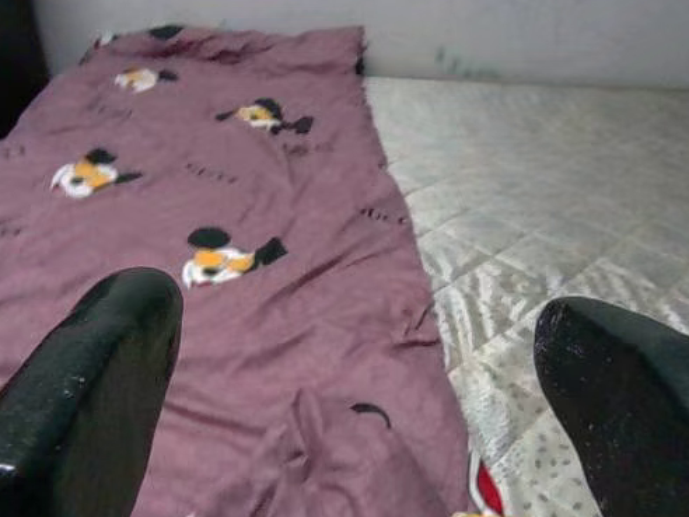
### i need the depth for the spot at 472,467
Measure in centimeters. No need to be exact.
approximately 48 centimeters

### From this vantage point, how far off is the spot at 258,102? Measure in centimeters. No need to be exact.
approximately 116 centimeters

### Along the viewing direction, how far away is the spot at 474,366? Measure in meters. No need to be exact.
approximately 0.61 meters

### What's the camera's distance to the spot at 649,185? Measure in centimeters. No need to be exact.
approximately 101 centimeters

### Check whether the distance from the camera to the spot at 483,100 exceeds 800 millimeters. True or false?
true

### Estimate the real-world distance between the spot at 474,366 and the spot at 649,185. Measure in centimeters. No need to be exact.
approximately 61 centimeters

